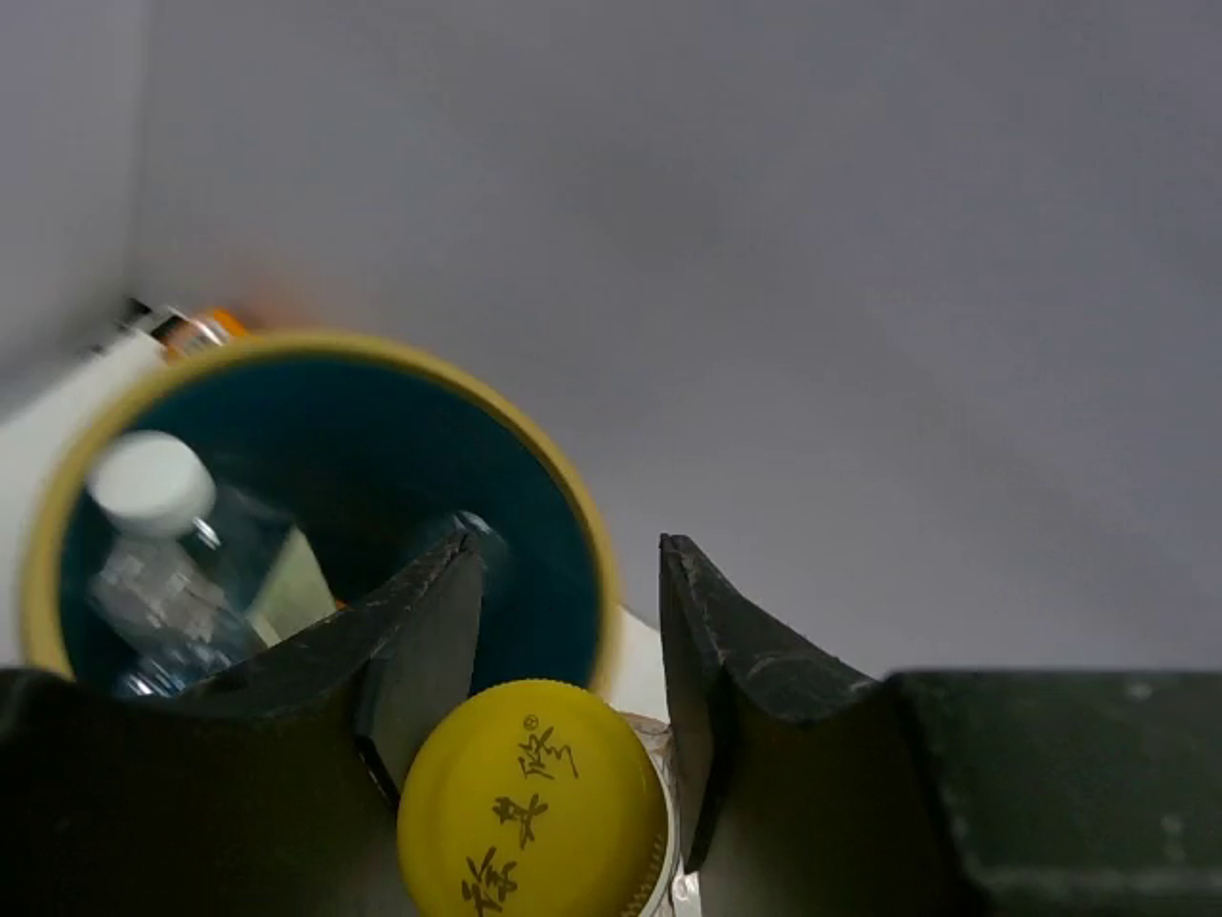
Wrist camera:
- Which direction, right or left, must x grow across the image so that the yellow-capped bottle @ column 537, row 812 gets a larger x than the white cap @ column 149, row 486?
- Right
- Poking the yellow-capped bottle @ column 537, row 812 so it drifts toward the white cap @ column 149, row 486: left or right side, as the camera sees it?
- Right
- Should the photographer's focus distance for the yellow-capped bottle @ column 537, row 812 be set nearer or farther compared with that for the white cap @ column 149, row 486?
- Nearer
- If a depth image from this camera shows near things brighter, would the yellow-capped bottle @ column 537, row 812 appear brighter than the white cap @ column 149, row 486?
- Yes
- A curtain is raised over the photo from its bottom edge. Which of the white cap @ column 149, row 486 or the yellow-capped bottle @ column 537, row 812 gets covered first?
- The yellow-capped bottle
